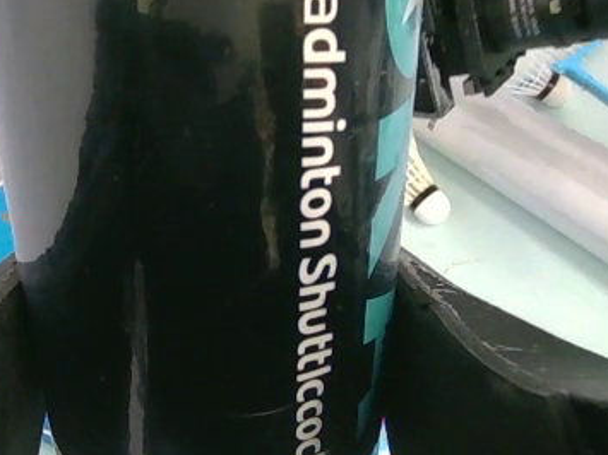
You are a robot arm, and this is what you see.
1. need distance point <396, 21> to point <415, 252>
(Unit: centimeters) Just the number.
44.1
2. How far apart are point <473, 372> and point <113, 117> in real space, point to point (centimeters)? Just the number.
5.5
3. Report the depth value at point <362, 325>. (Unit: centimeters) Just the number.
10.5
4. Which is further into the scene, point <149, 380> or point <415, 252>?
point <415, 252>
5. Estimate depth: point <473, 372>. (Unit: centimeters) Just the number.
8.8
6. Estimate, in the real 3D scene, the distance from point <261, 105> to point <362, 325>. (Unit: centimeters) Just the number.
4.1
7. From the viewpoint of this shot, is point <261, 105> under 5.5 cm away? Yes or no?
no
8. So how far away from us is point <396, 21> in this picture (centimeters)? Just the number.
8.8
